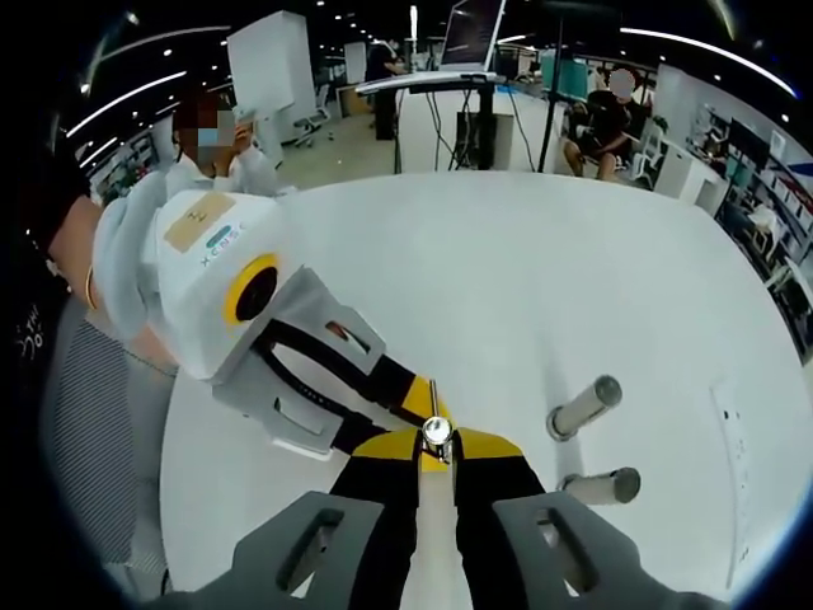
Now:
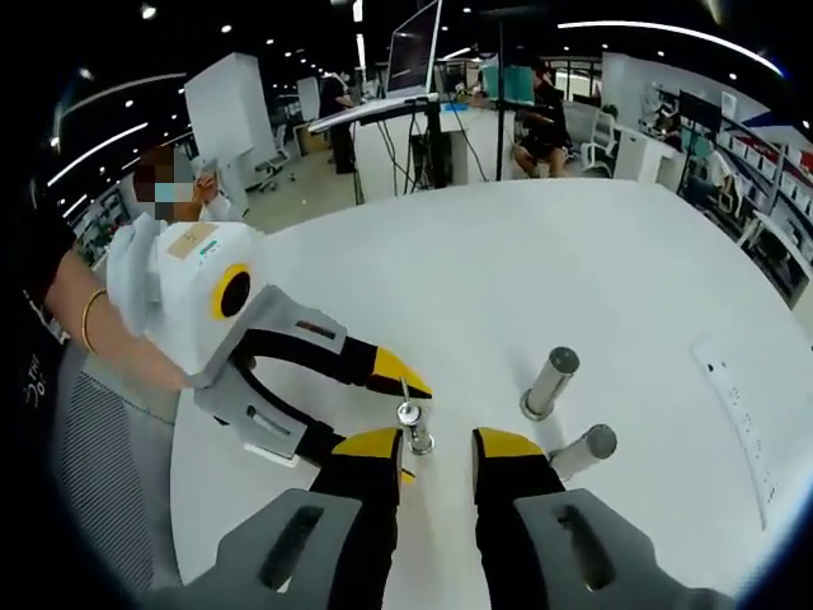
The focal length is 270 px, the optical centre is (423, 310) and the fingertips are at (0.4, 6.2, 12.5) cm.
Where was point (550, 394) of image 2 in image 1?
[582, 420]
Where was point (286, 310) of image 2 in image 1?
[318, 304]
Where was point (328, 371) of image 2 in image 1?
[358, 388]
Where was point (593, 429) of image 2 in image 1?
[622, 471]
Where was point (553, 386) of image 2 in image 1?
[588, 414]
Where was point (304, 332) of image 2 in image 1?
[334, 338]
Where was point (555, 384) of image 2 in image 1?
[591, 412]
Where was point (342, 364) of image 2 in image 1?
[371, 382]
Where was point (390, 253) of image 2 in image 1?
[429, 232]
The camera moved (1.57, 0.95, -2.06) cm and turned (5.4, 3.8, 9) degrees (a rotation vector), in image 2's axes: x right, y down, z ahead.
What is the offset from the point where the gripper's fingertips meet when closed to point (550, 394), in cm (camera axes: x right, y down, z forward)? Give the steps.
In image 1: (582, 420)
Lens distortion: too large to triangulate
Estimated depth ≈ 15.2 cm
Right of the camera ≈ 8.1 cm
Down from the camera ≈ 5.4 cm
From the fingertips = (right, down, depth) − fingertips = (8.1, 5.4, 15.2) − (0.4, 6.2, 12.5) = (7.7, -0.8, 2.7) cm
Between the fingers? no
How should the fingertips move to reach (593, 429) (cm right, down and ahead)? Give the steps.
In image 1: (622, 471)
Lens distortion: too large to triangulate
Estimated depth ≈ 10.5 cm
Right of the camera ≈ 8.5 cm
Down from the camera ≈ 6.0 cm
From the fingertips = (right, down, depth) − fingertips = (8.5, 6.0, 10.5) − (0.4, 6.2, 12.5) = (8.1, -0.2, -2.0) cm
Between the fingers? no
